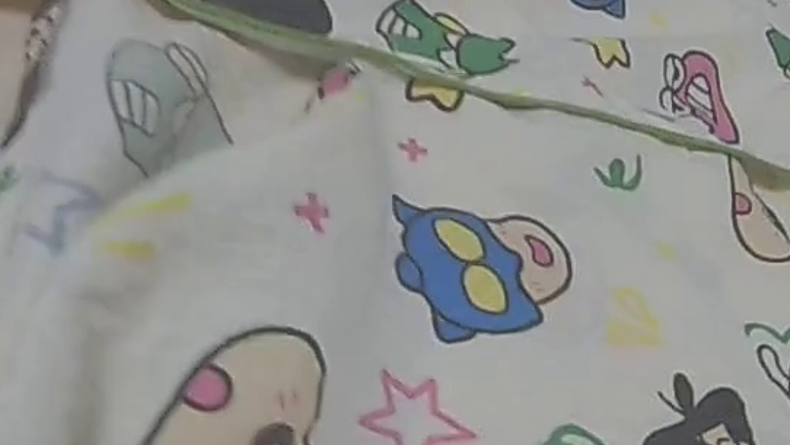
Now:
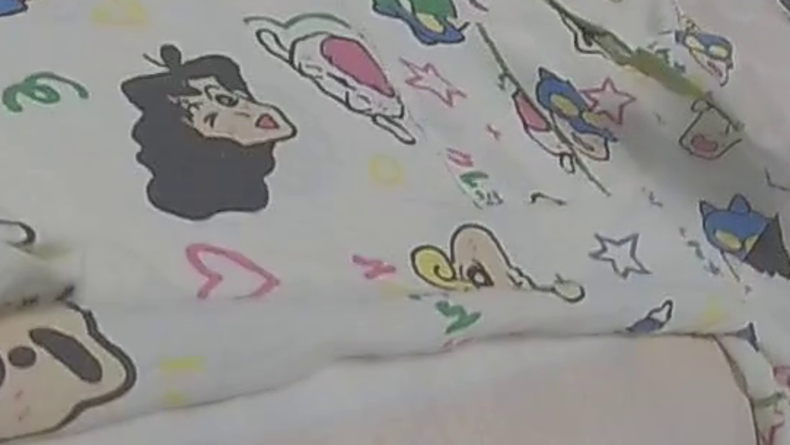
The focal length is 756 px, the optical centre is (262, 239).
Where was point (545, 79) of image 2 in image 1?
out of view
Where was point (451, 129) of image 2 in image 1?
out of view
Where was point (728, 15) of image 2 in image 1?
out of view
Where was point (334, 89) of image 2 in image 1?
out of view
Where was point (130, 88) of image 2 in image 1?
out of view
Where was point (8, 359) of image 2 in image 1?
out of view
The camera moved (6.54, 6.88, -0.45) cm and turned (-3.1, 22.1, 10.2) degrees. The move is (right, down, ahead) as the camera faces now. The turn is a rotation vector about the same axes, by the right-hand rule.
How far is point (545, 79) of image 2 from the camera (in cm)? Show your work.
In image 1: out of view, so can't triangulate
Depth by eye: about 31.1 cm
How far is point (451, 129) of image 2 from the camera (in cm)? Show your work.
In image 1: out of view, so can't triangulate
Depth by eye: about 25.0 cm
